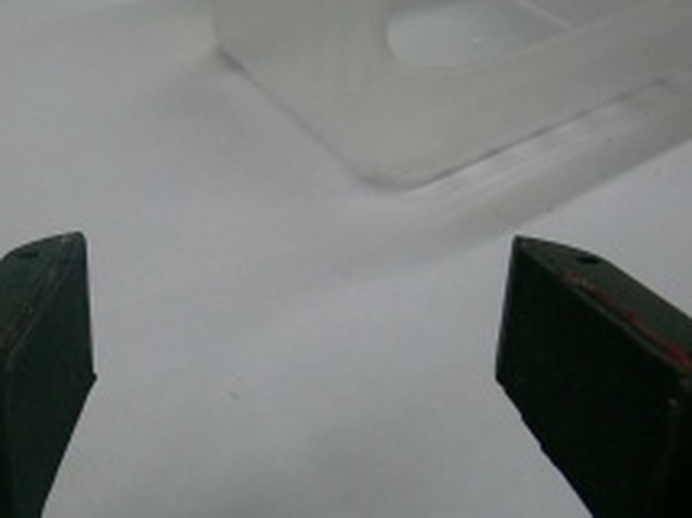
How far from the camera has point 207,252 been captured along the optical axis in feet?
0.71

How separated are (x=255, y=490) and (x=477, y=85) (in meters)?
0.14

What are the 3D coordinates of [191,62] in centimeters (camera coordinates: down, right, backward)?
(-8.5, -6.6, -29.2)

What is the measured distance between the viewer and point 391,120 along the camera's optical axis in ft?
0.73

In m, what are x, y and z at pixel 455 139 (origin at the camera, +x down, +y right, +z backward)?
(-0.040, 0.035, -0.242)

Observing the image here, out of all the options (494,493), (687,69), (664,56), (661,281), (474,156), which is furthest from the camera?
(687,69)

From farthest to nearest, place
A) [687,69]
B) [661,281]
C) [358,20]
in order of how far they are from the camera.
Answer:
[687,69], [661,281], [358,20]

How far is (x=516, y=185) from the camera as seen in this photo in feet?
0.85

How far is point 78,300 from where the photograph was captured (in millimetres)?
92

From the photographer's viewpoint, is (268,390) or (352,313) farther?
(352,313)

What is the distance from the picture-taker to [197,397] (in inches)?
7.08

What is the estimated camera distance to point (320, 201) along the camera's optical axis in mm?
240

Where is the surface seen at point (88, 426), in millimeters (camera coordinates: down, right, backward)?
(43, -65, -169)

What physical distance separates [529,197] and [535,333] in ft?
0.53

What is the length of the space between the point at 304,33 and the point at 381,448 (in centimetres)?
13.6

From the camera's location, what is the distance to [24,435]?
0.228 ft

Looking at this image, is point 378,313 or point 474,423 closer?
point 474,423

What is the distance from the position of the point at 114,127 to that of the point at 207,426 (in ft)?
0.44

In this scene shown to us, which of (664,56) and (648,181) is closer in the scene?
(648,181)

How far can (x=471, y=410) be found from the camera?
19.0 centimetres

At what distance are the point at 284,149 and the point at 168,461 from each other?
0.13 m

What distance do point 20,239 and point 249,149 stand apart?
0.09 meters

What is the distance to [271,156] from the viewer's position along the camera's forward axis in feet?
0.83
